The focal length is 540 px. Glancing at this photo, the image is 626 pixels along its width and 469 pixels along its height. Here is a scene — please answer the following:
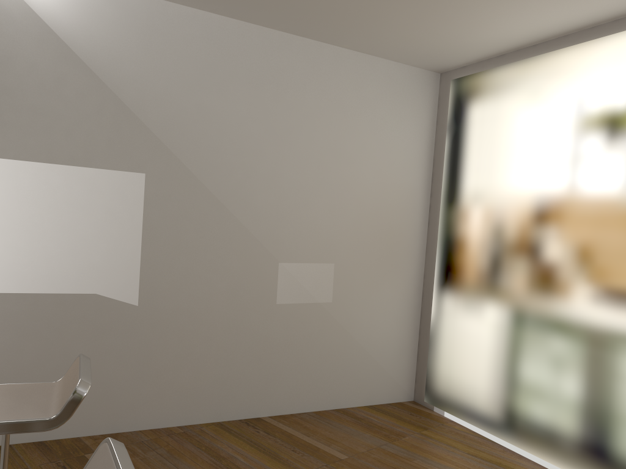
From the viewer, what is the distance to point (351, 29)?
3.68 m

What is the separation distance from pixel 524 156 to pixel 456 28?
0.97 metres

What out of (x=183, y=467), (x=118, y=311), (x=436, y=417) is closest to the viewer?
(x=183, y=467)

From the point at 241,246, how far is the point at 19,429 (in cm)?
220

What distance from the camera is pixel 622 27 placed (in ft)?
10.3

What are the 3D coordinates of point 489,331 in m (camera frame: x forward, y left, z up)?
(3.86, -1.26, -0.69)

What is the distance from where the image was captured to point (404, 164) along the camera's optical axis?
4.39 meters

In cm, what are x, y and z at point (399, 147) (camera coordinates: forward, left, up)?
(435, -69, 70)

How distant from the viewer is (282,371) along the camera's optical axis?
3.96 metres

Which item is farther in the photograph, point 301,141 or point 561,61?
point 301,141

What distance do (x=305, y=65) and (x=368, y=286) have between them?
5.74 feet

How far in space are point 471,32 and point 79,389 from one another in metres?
3.13

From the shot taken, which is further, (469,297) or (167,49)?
(469,297)

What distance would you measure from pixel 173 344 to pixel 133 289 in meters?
0.45

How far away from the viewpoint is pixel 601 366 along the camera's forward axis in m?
3.11

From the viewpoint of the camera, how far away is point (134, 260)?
342 centimetres

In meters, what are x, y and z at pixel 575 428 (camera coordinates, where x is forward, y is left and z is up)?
(3.23, -1.57, -1.16)

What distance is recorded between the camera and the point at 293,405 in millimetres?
4020

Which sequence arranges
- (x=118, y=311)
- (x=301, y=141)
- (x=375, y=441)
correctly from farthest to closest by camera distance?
(x=301, y=141)
(x=375, y=441)
(x=118, y=311)

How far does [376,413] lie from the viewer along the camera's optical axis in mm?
4168

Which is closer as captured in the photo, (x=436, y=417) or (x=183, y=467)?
(x=183, y=467)

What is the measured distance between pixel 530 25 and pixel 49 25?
288 cm

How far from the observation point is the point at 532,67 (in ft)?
12.1
